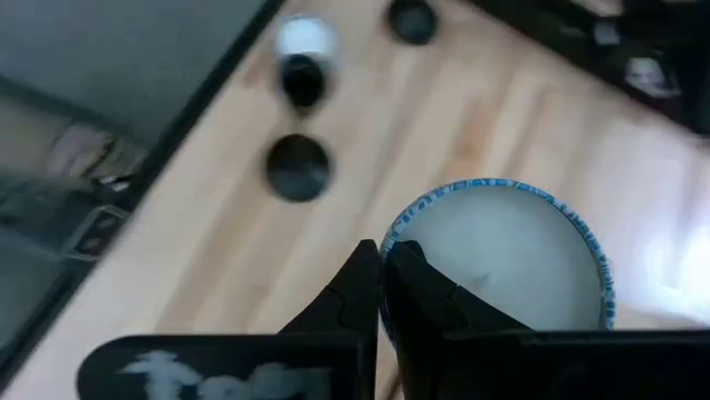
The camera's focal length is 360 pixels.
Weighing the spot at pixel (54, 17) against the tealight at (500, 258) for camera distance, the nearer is the tealight at (500, 258).
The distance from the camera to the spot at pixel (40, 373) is twenty-eight centimetres.
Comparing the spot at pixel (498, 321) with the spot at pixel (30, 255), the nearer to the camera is the spot at pixel (498, 321).
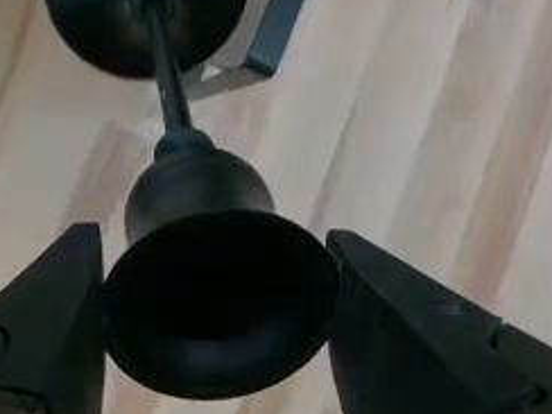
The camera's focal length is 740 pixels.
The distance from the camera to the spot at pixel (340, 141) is forty-three centimetres.
